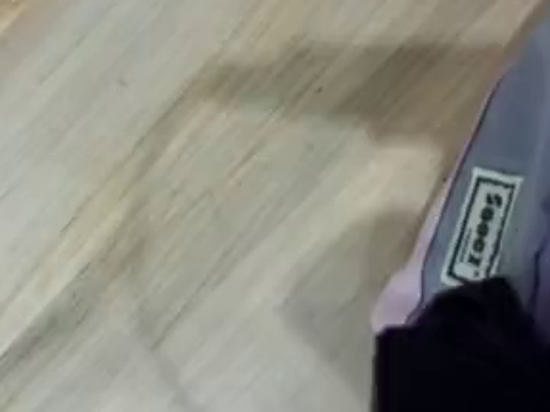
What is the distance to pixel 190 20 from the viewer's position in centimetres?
29.8

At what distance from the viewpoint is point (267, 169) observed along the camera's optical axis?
296 millimetres

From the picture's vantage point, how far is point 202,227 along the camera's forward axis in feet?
0.99

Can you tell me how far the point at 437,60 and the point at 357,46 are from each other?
0.03 meters

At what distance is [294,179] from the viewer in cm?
29.4

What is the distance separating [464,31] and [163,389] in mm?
199

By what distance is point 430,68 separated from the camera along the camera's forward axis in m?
0.28

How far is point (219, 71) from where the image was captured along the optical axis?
29.7 cm

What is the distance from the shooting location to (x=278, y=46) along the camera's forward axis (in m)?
0.29

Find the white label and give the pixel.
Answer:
[476,230]

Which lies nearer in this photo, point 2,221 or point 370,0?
point 370,0

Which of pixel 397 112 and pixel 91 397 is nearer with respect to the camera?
pixel 397 112

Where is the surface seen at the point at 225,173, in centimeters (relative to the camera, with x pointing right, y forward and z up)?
(-2.0, 30.0, 1.3)

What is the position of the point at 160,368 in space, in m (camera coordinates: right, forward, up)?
(-0.050, 0.311, -0.072)

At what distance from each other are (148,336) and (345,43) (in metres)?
0.15

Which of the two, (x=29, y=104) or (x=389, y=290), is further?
(x=29, y=104)

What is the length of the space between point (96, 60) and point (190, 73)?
0.133 feet

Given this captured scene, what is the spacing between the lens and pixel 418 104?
0.924 feet
